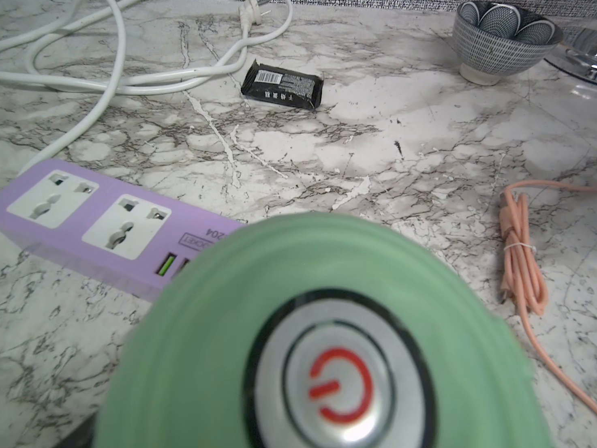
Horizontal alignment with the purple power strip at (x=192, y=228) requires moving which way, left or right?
I'd say left.
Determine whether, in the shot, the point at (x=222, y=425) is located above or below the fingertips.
In the shot, the point at (x=222, y=425) is below the fingertips.
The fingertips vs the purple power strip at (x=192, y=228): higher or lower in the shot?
The fingertips are lower in the shot.
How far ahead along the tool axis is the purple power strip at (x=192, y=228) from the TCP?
Estimated 6.7 cm.
